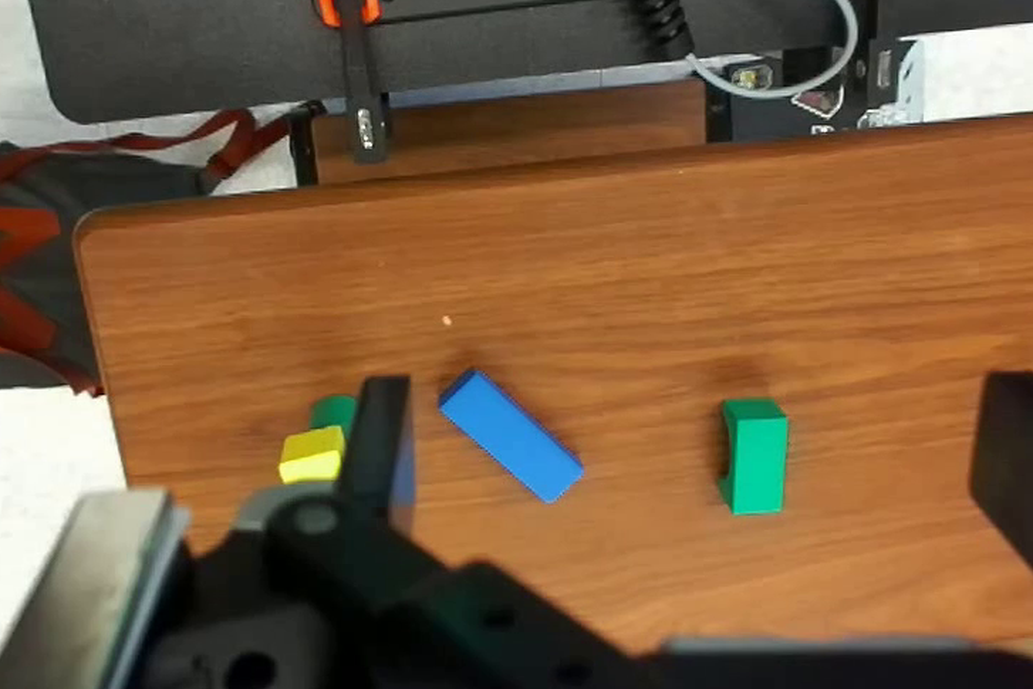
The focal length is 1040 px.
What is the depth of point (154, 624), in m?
0.097
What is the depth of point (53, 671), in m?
0.089
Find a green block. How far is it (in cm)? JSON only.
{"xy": [755, 416], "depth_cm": 60.6}
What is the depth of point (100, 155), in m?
1.167
